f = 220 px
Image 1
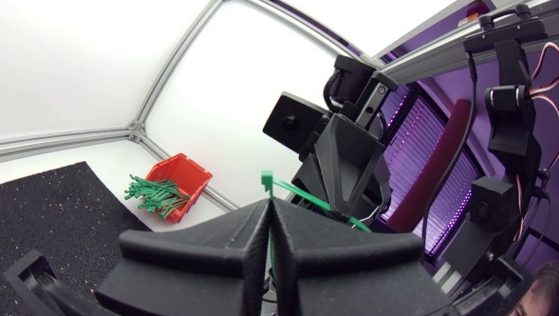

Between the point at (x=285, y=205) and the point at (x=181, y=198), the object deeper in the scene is the point at (x=181, y=198).
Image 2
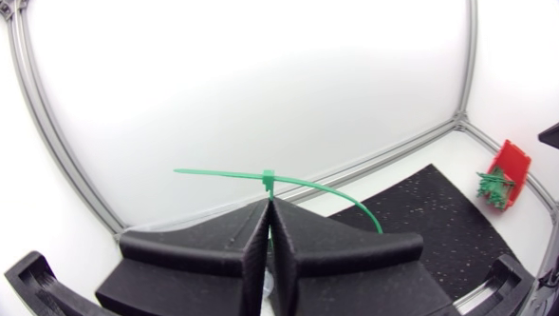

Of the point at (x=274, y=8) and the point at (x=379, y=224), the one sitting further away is the point at (x=379, y=224).
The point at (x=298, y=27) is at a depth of 362 mm.
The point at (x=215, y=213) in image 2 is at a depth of 549 mm.
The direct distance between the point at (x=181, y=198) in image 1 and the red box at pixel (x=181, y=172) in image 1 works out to 101 mm.
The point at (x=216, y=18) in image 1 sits 723 mm from the camera.
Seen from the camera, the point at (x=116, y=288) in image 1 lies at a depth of 25 mm.
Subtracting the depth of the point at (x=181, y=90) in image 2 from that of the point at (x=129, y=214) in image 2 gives 119 mm.
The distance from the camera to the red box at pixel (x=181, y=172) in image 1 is 701 mm.
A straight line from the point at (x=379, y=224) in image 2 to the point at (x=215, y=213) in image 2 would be 421 mm long.
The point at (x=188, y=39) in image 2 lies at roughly 314 mm from the camera.
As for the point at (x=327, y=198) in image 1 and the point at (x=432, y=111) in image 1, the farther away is the point at (x=432, y=111) in image 1.
